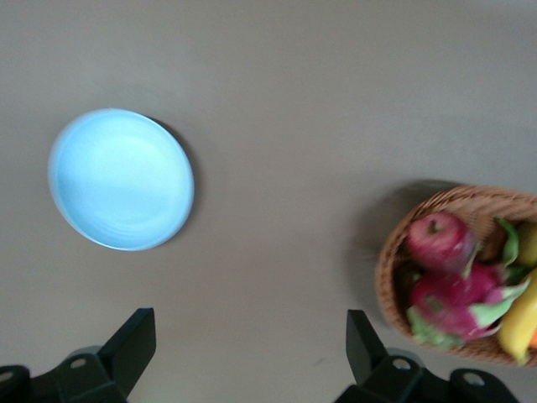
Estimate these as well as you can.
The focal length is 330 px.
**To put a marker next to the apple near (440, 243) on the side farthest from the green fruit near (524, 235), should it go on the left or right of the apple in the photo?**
Left.

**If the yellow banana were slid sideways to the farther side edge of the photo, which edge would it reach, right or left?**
Left.

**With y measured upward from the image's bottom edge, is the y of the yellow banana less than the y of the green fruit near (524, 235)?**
Yes.

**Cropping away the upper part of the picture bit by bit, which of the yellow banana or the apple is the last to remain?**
The yellow banana.

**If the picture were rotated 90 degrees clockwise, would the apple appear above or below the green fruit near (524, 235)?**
Above.

